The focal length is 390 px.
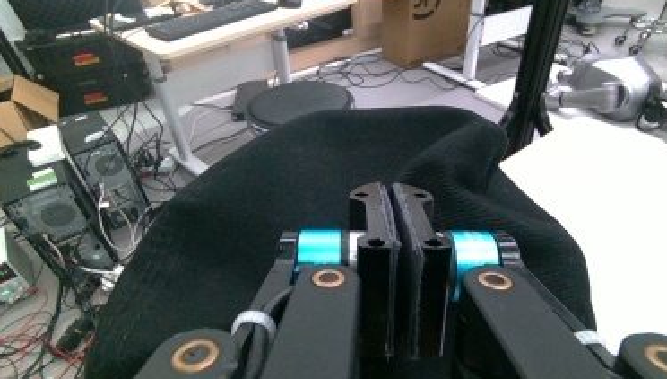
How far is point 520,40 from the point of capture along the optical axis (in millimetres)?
2650

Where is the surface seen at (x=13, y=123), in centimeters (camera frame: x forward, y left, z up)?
(180.2, 143.1, 29.6)

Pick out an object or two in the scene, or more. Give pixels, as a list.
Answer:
- black hat (266, 207)

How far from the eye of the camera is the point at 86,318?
1.145 metres

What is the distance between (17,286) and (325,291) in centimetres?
153.7

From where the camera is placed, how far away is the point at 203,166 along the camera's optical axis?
1659mm

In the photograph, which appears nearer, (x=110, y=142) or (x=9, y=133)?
(x=110, y=142)

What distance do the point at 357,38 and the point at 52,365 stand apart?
8.066 feet

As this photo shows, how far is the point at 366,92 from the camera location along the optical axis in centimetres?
228.1

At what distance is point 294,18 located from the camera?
4.407 feet

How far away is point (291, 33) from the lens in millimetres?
2512

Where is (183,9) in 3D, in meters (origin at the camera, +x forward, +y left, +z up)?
(1.408, 0.527, 0.633)

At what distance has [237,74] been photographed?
1788 mm

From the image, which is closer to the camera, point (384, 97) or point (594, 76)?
point (594, 76)

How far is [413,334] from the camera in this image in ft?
0.276

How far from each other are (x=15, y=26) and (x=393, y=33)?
209.2cm

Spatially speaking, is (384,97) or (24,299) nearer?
(24,299)

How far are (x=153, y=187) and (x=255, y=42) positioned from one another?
2.527ft
